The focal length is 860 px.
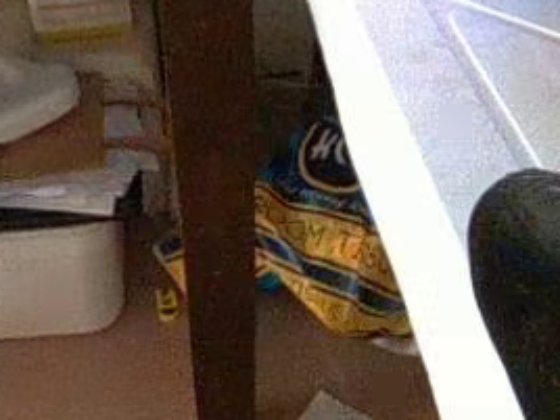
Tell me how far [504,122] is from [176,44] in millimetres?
354

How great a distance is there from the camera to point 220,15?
54.5cm

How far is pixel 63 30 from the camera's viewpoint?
3.452 ft

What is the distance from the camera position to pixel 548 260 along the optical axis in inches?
3.41

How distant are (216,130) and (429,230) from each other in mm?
415

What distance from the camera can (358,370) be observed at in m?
1.045

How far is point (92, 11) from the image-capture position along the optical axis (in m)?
1.042

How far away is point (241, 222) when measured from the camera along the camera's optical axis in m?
0.689

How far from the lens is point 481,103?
9.66 inches

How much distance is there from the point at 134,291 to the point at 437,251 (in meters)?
0.955

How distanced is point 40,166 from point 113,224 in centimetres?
10.7

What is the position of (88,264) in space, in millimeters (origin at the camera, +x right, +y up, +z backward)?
(-224, -63, -982)

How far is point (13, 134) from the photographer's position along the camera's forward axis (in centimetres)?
94.8

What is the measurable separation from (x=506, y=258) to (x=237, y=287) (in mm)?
661

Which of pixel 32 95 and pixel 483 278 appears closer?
pixel 483 278

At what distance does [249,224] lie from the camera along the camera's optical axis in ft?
2.271

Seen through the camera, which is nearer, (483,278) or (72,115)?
(483,278)

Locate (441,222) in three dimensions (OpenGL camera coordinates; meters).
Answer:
(0.038, -0.003, -0.208)

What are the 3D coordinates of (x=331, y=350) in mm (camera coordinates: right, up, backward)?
(59, -169, -1062)

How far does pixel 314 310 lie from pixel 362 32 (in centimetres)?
67.6
